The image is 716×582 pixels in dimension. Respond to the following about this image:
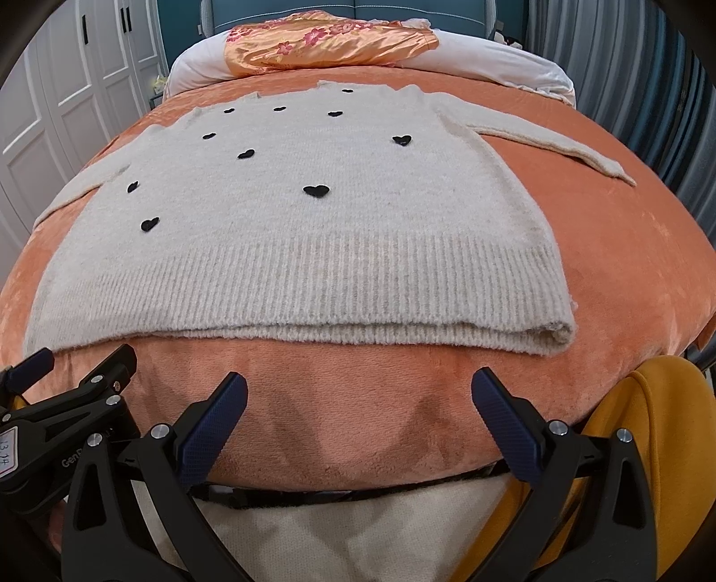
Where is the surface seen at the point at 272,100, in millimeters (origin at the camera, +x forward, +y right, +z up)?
(356, -135, 316)

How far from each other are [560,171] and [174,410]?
39.6 centimetres

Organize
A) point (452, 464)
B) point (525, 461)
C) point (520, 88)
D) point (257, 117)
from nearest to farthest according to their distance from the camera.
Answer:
point (525, 461) < point (452, 464) < point (257, 117) < point (520, 88)

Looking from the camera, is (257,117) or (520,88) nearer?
(257,117)

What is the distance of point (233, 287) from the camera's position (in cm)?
12.6

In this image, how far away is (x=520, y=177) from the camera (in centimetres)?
20.5

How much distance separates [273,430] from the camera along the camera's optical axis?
0.093 meters

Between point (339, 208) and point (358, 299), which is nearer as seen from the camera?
point (358, 299)

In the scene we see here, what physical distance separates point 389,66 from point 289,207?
85.0 centimetres

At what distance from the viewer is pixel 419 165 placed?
0.192 meters

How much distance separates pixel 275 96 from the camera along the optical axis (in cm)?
37.6

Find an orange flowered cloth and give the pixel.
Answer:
(331, 45)

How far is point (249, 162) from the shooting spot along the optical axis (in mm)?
207

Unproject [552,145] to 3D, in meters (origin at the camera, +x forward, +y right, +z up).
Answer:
(0.266, 0.270, 0.204)

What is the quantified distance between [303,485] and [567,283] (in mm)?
173

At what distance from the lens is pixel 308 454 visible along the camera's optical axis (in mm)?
89

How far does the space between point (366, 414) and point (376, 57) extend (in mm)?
964

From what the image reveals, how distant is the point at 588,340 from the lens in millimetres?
110
